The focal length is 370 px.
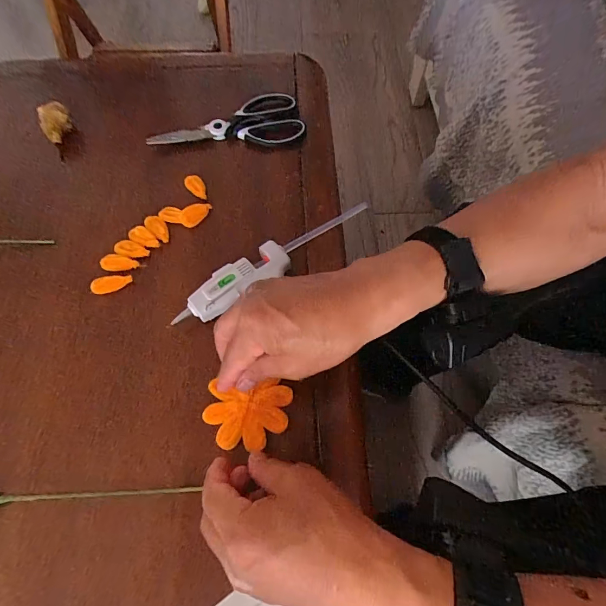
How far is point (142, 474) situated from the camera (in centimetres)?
32.4

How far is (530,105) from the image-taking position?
54.6 centimetres

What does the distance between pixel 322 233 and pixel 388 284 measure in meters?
0.184

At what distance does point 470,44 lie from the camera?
0.636 m

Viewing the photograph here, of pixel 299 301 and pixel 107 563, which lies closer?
pixel 299 301

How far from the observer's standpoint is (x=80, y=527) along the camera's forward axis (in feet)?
1.012

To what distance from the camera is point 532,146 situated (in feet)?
1.744

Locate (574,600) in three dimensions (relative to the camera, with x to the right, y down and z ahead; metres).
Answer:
(0.157, 0.172, 0.214)

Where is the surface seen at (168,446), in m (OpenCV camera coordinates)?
(-0.122, 0.130, 0.336)

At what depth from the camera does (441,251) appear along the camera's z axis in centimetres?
27.3

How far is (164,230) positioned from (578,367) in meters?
0.521

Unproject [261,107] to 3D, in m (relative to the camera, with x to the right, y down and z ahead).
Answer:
(-0.055, -0.257, 0.489)

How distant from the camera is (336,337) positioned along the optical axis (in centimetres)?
26.0

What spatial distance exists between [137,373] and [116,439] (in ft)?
0.207

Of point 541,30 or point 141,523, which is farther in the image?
point 541,30

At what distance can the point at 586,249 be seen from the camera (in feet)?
0.952

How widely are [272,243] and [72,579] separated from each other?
33.8 cm

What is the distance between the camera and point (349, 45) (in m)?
1.032

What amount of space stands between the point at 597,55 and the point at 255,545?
762mm

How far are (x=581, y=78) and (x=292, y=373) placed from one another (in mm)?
619

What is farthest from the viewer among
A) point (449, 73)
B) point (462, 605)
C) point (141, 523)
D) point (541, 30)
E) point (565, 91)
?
point (449, 73)

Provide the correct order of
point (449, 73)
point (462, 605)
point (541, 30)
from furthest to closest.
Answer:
point (449, 73) > point (541, 30) > point (462, 605)

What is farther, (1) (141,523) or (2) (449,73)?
(2) (449,73)
